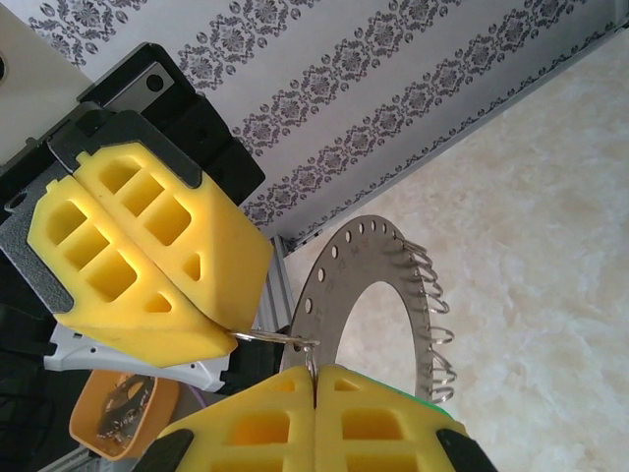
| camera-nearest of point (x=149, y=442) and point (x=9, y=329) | Point (x=9, y=329). |
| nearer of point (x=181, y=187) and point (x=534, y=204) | Point (x=181, y=187). |
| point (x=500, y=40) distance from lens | 62.5 centimetres. |
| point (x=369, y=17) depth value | 55.5 centimetres. |
